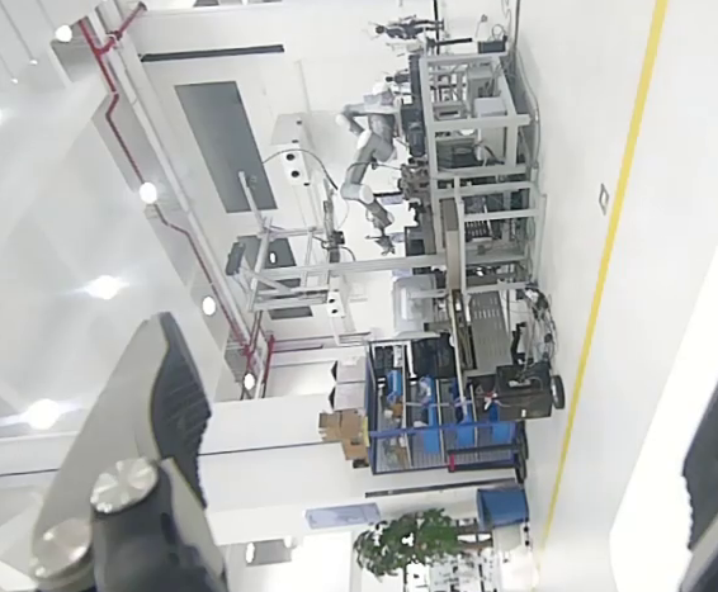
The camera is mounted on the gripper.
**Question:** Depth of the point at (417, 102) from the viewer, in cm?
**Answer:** About 380.9cm

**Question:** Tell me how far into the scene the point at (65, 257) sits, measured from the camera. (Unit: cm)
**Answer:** About 517.1cm

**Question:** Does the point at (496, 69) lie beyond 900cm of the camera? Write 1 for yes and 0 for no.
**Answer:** 0

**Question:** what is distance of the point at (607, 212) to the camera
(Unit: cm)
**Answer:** About 262.8cm

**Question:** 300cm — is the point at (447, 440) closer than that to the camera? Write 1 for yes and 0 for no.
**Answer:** 0

